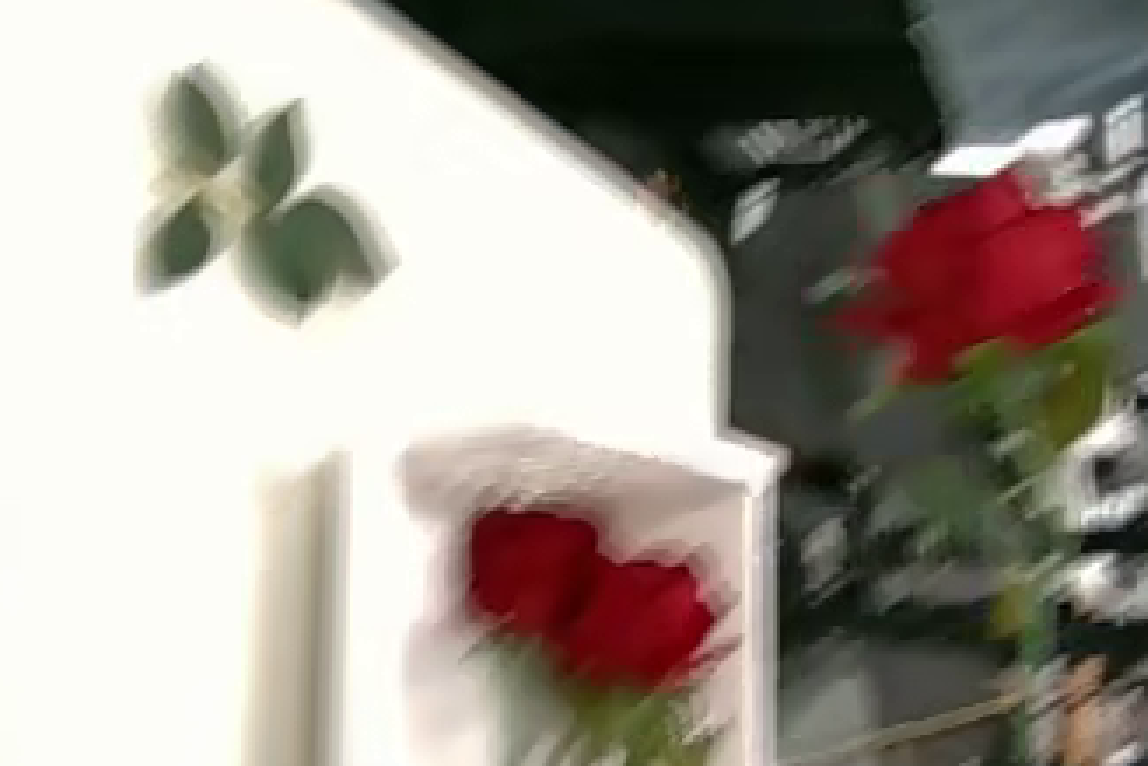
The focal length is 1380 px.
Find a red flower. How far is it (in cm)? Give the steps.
Location: (526, 575)
Edge pixels: (533, 508), (533, 638)
Size in pixels = 638 - 508 = 130 px
Actual size: about 6.3 cm
Distance from the camera = focal length * actual size / size in pixels = 1380 * 6.3 / 130 = 66.9 cm
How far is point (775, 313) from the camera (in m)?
3.146
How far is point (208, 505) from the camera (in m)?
0.554
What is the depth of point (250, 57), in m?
0.593
